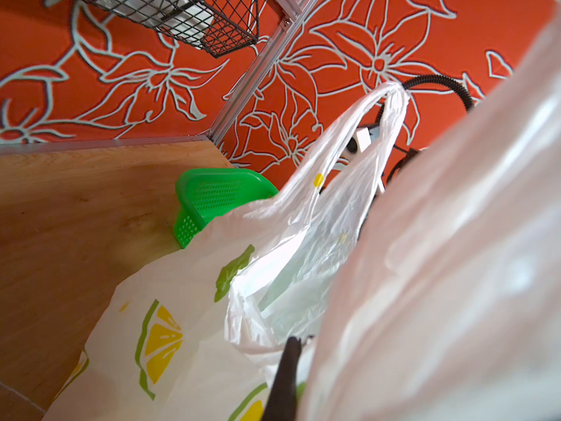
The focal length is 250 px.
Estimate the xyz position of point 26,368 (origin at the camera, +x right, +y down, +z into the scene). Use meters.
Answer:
(-0.234, 0.137, 0.263)

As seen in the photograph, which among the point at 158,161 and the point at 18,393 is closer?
the point at 18,393

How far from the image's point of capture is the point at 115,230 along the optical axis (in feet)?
1.323

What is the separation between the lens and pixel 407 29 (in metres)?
0.554

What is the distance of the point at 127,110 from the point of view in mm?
507

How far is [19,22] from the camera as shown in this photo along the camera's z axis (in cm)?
30.8

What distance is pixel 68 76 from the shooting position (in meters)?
0.387

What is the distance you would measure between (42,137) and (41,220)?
0.500 ft

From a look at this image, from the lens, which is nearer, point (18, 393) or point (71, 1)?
point (18, 393)

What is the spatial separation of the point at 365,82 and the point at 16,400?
0.742 m

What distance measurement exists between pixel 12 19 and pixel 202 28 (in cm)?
20.2

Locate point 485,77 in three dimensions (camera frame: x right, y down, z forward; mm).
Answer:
(467, -285, 521)

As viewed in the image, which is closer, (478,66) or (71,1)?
(71,1)

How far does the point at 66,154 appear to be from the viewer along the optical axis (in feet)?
1.415

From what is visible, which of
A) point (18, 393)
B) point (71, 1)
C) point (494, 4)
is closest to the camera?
point (18, 393)

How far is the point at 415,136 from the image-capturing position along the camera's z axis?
60.7cm

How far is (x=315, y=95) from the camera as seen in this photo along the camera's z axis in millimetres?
673

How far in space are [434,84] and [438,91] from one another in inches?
0.71

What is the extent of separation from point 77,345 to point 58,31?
0.351 metres

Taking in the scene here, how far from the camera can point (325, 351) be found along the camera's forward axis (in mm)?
97

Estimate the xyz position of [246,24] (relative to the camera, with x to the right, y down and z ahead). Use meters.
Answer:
(-0.070, -0.370, 0.536)

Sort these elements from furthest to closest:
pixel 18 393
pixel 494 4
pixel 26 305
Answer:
pixel 494 4
pixel 26 305
pixel 18 393

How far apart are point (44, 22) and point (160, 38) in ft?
0.510
